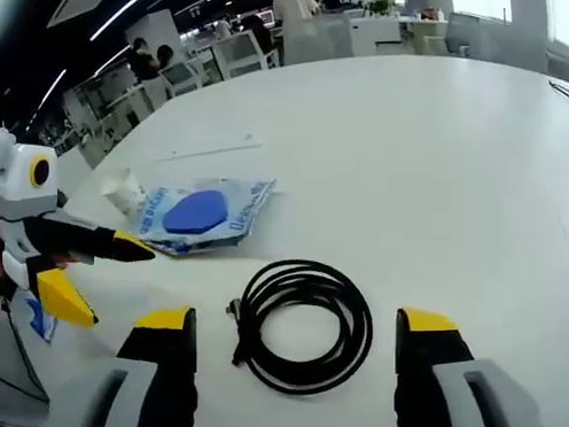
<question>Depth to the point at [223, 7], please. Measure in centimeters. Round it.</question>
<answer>Depth: 233 centimeters.</answer>
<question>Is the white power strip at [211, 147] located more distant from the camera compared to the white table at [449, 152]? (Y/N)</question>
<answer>Y</answer>
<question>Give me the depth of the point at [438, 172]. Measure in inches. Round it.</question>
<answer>I'd estimate 11 inches.</answer>
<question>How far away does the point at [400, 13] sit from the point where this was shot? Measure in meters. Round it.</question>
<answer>Its depth is about 2.23 meters.</answer>
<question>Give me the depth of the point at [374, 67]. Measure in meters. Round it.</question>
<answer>It's roughly 0.62 meters from the lens.</answer>
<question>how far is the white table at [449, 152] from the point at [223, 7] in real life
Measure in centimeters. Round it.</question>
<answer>About 355 centimeters, straight-line.</answer>
